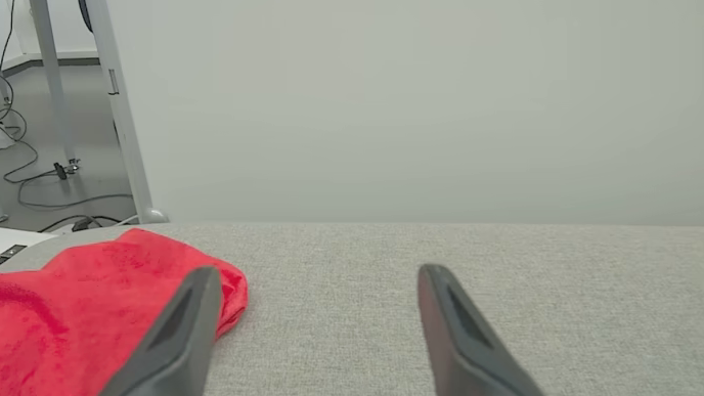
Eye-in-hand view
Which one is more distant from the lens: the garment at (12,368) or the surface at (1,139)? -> the surface at (1,139)
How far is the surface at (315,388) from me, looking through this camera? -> 27.9 centimetres
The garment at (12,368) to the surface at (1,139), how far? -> 186.3 centimetres
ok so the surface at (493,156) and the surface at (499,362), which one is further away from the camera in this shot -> the surface at (493,156)
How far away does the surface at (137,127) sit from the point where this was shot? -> 69.1 centimetres
